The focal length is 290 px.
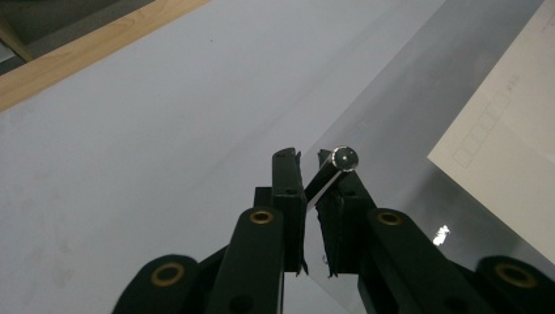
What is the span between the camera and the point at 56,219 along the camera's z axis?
0.718ft

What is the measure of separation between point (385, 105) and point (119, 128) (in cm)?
24.4

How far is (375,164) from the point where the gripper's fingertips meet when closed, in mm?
142

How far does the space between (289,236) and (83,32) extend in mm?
1520

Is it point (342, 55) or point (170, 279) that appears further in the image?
point (342, 55)

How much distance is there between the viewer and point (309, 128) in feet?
0.83

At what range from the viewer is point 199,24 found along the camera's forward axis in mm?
319

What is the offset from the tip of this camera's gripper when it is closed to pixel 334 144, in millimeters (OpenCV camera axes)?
(39, -18, 131)

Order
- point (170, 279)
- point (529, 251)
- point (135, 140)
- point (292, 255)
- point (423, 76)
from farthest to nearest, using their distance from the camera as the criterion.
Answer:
point (423, 76) > point (135, 140) > point (529, 251) > point (292, 255) > point (170, 279)

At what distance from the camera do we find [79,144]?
249 mm

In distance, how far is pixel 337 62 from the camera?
0.945 feet

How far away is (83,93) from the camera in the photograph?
0.28 m

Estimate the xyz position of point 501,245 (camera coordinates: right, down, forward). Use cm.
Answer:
(16.3, 6.4, 20.5)

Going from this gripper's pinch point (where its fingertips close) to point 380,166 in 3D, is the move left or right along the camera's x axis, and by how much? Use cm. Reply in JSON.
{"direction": "right", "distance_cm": 7.5}

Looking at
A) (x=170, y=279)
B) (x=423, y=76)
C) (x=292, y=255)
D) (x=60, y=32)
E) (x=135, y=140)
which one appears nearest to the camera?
(x=170, y=279)

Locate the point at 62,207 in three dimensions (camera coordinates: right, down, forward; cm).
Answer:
(-17.1, 4.0, 22.3)

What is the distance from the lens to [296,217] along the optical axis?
8.0 centimetres

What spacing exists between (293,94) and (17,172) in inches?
9.74

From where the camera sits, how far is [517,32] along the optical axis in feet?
0.99

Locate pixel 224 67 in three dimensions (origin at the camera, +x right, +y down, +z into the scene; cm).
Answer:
(-5.4, -9.1, 28.8)

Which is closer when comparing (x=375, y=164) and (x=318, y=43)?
(x=375, y=164)

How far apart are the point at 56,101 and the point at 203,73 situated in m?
0.14

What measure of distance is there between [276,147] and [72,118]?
0.19 meters

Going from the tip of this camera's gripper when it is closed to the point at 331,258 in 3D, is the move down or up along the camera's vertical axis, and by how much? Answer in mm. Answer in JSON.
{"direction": "down", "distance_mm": 22}

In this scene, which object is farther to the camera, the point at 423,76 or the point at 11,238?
the point at 423,76

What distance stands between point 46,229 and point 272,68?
0.772 ft

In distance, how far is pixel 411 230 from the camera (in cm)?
6.7
